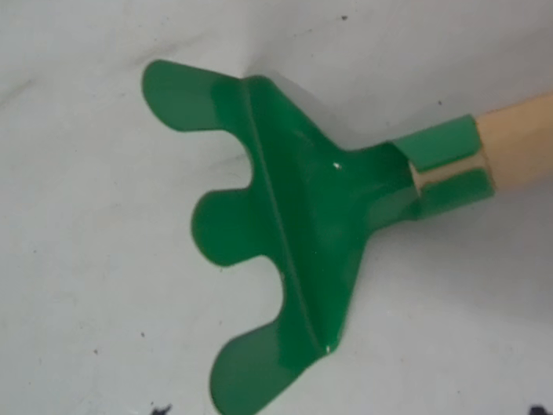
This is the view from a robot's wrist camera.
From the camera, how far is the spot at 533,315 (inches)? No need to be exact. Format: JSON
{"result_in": 5}

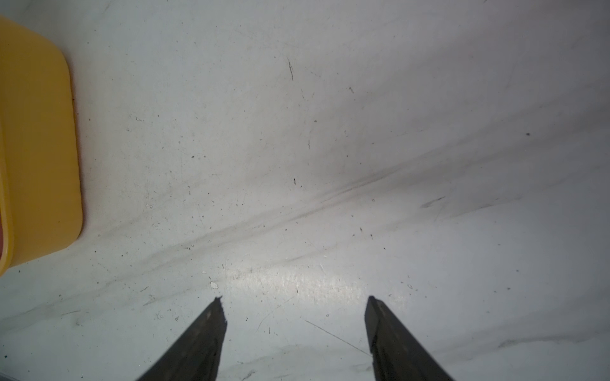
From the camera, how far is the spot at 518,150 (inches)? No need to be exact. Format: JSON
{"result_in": 6}

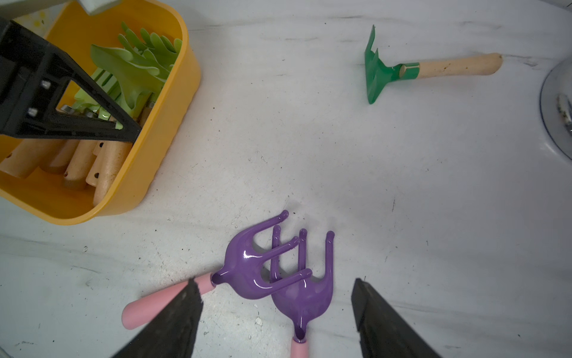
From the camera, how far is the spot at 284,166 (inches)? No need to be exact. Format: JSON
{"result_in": 10}

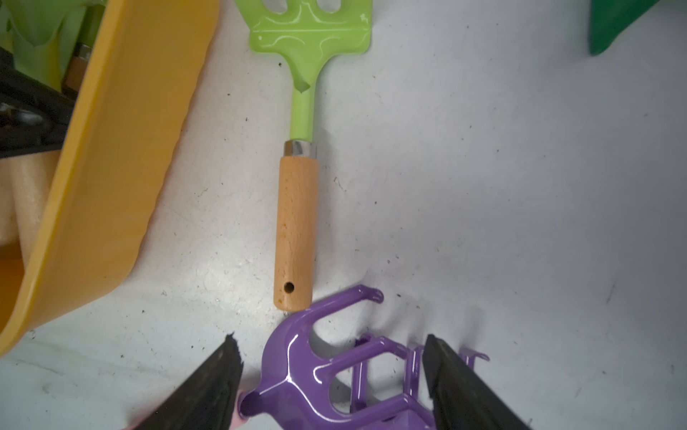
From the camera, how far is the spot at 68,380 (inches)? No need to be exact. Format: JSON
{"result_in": 7}

